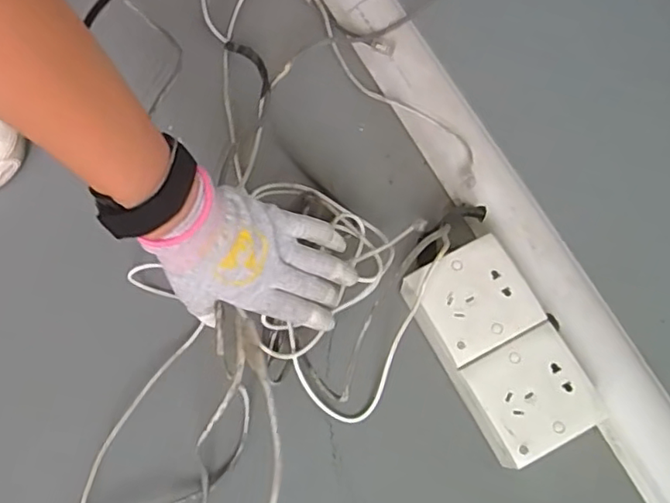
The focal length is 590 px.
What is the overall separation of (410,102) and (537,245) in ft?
0.594

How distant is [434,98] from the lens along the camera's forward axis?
572 millimetres

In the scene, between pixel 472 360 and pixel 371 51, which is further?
pixel 371 51

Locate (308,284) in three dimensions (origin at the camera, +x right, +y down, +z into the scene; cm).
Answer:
(-1.9, 2.4, 42.9)

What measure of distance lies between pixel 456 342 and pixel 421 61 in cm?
28.6

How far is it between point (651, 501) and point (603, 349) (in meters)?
0.124

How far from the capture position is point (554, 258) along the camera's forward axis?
1.718ft

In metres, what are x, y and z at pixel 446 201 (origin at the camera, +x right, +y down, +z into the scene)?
(0.104, -0.047, 0.561)

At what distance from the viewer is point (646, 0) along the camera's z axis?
74.0 cm

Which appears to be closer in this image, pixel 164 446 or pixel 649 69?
pixel 164 446

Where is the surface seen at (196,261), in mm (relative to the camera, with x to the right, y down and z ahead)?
(-90, 7, 379)

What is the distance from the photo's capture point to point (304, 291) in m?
0.428

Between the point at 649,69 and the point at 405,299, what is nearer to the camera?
the point at 405,299

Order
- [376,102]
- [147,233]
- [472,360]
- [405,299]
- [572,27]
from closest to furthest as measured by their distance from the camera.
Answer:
1. [147,233]
2. [472,360]
3. [405,299]
4. [376,102]
5. [572,27]

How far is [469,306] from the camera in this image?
0.485m

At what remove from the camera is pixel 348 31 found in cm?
60.4

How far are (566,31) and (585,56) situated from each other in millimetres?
52

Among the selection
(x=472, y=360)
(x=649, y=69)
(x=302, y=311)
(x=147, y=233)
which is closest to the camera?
(x=147, y=233)

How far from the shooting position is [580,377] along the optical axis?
466 millimetres

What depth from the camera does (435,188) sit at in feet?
1.857

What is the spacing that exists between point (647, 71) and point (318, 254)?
0.547 metres

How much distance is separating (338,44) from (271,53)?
0.222 ft

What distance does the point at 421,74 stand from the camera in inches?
23.05
